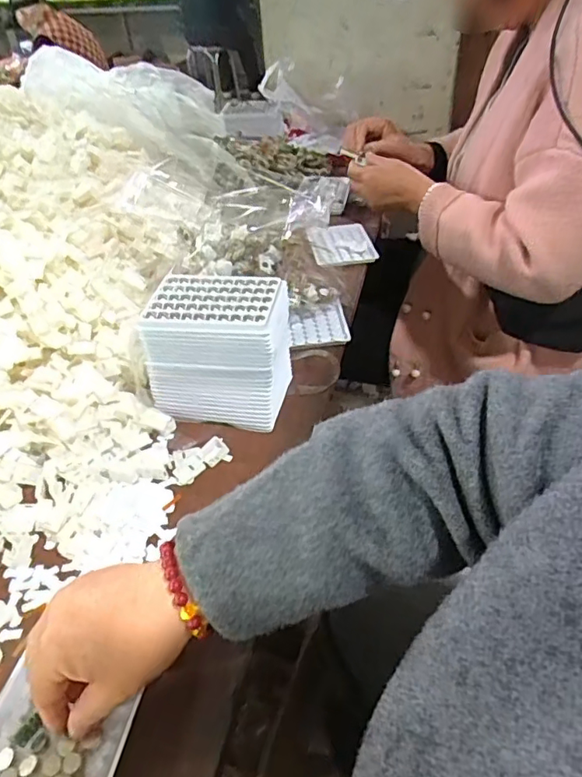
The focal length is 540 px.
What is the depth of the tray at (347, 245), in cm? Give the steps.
Edge pixels: (311, 249), (372, 242)
Real size ≈ 9.9 cm
Apparent size = √((372 − 311)² + (249 − 242)²) = 61 px
Depth = focal length × real size / apparent size = 540 × 9.9 / 61 = 87.6 cm
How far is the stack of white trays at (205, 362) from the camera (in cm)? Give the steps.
Edge pixels: (214, 276), (214, 423)
Real size ≈ 15.2 cm
Apparent size = 423 − 276 = 147 px
Depth = focal length × real size / apparent size = 540 × 15.2 / 147 = 55.8 cm
